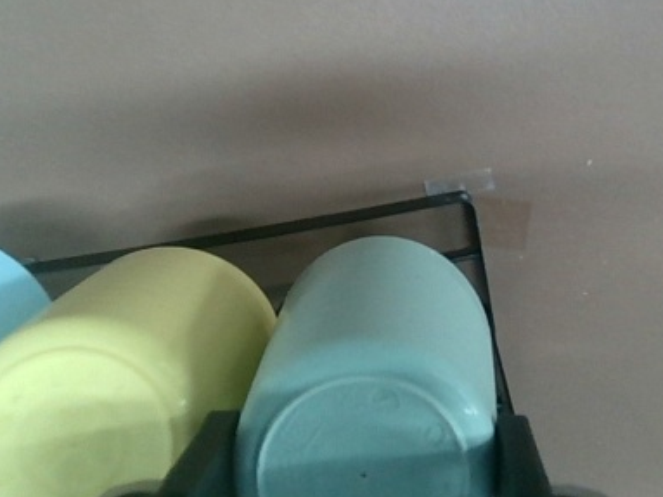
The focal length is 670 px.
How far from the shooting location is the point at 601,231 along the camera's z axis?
0.293 metres

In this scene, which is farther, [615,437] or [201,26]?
[615,437]

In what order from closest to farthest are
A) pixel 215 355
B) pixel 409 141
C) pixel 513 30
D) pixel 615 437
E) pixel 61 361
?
pixel 61 361 → pixel 215 355 → pixel 513 30 → pixel 409 141 → pixel 615 437

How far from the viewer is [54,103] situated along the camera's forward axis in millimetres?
297

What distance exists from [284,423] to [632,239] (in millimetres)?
215

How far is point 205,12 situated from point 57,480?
0.602 ft

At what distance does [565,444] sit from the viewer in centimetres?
33.4

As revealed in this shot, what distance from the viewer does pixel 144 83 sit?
291 millimetres

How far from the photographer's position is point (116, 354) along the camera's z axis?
0.561ft

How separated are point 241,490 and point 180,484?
0.77 inches

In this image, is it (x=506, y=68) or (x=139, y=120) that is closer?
(x=506, y=68)

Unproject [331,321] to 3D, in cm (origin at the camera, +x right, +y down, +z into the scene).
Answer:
(0.0, 1.6, 15.4)

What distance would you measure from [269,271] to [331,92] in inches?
3.41

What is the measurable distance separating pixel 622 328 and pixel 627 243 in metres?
0.043

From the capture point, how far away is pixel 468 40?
271 millimetres

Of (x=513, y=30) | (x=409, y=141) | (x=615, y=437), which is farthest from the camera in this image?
(x=615, y=437)

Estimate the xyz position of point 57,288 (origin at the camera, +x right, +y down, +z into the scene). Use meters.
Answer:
(-0.123, 0.017, 0.324)

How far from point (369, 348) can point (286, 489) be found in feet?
0.112

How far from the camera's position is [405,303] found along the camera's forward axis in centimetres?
16.0

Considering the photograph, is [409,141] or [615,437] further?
[615,437]

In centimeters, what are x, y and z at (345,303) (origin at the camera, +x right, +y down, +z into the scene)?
(0.4, 1.3, 16.1)

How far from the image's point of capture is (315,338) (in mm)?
148

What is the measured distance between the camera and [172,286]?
20.6cm
